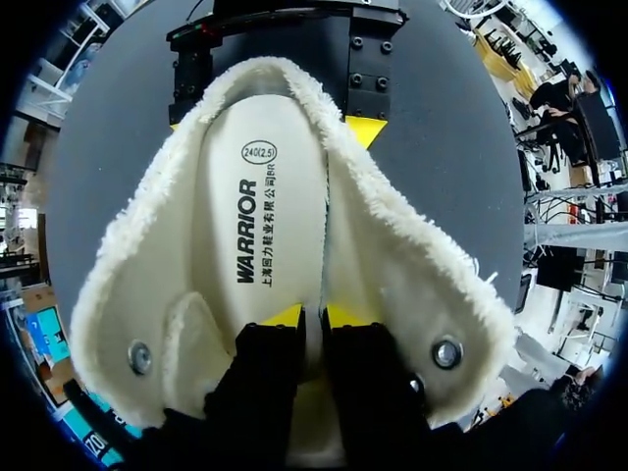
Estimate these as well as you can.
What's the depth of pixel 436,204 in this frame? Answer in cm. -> 12.0 cm
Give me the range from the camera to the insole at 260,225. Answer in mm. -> 95 mm
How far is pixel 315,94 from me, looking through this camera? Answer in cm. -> 7.1 cm
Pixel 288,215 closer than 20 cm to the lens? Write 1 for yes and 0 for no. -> 1
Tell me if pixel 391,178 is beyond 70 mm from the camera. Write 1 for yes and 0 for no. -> 1
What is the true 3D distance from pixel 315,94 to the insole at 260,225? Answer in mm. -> 63 mm
